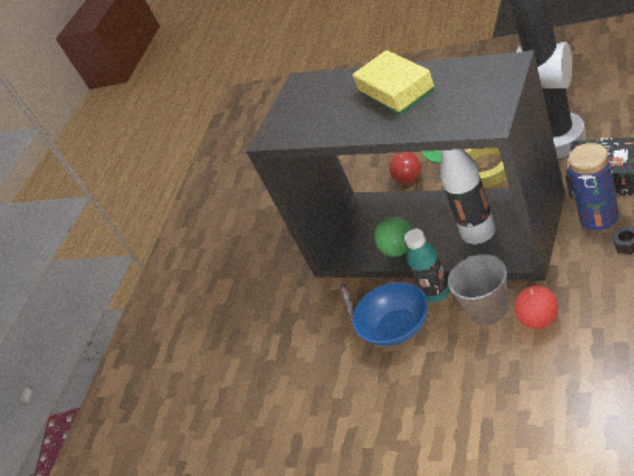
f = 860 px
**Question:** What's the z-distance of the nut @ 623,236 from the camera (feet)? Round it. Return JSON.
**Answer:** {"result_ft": 4}

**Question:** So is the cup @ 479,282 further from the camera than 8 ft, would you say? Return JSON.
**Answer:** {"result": false}

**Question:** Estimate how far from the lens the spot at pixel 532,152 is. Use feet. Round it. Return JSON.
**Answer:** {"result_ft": 4}

